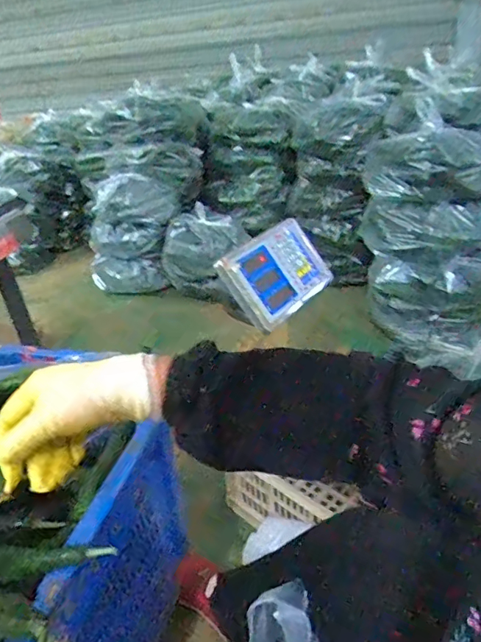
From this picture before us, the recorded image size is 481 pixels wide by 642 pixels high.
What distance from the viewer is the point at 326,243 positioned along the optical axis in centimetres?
195.7

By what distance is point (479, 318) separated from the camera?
1571 mm

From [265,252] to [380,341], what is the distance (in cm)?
90.0

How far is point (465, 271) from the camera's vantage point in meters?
1.491

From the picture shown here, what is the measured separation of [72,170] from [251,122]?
3.168 ft

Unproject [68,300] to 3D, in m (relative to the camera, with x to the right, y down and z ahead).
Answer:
(-0.761, -0.090, 2.165)

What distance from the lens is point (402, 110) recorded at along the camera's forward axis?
5.726 feet

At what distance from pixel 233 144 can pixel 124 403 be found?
1.804m

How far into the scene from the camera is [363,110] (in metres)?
1.880

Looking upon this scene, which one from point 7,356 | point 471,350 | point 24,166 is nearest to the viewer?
point 7,356

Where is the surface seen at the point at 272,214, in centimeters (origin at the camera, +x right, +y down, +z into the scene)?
(13.2, -43.9, 201.8)

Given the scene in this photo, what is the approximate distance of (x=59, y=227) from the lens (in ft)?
7.976

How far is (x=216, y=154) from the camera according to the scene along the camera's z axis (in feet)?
6.603

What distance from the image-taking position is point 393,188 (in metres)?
1.514

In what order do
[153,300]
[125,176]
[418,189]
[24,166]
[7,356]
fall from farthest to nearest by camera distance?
[24,166]
[153,300]
[125,176]
[418,189]
[7,356]

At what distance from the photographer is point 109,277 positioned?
77.79 inches

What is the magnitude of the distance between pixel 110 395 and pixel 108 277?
165.9 cm

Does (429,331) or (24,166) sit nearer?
(429,331)

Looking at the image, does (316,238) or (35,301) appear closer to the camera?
(316,238)

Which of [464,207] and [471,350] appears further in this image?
[464,207]

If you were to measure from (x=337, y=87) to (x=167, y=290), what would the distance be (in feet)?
4.933

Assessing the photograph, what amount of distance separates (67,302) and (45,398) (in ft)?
6.188

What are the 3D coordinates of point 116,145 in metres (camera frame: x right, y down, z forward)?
(-0.525, -0.743, 2.069)
